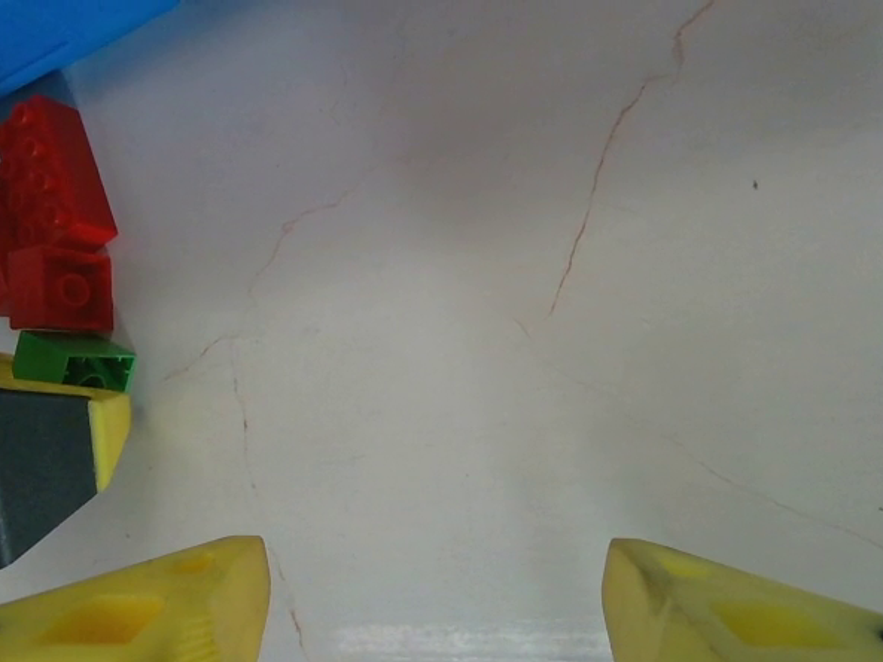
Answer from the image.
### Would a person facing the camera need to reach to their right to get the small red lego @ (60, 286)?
yes

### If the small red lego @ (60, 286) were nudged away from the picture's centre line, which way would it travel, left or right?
left

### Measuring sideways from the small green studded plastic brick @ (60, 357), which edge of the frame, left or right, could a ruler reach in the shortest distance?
left

